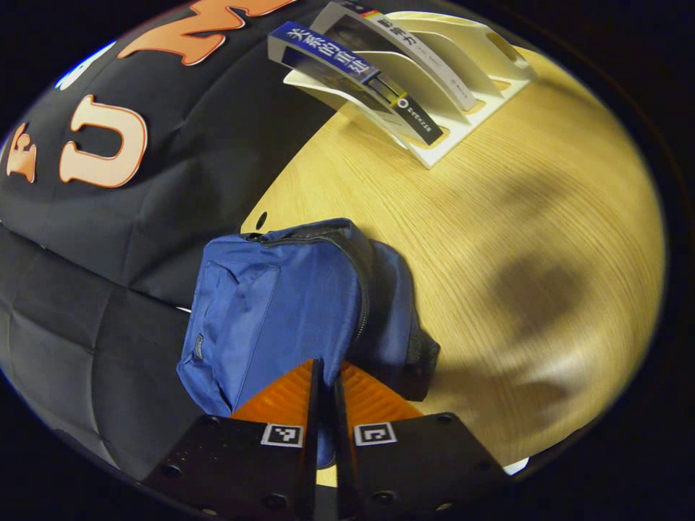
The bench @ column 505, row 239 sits 17.0 centimetres from the camera.
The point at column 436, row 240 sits 22.1 centimetres from the camera.
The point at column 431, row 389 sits 16.1 centimetres from the camera.
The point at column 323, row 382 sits 11.3 centimetres from the camera.
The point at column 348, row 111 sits 25.9 centimetres from the camera.
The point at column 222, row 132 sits 44.4 centimetres from the camera.
